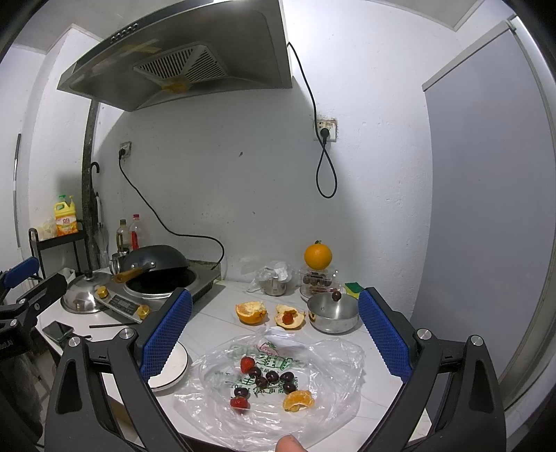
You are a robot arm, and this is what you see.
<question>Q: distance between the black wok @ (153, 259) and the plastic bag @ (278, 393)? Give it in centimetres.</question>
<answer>58.8 cm</answer>
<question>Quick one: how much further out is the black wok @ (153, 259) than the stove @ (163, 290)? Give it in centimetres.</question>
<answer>9.2 cm</answer>
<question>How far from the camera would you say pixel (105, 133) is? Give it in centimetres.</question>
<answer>89.7 cm</answer>
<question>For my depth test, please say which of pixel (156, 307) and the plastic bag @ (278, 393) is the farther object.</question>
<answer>Pixel (156, 307)</answer>
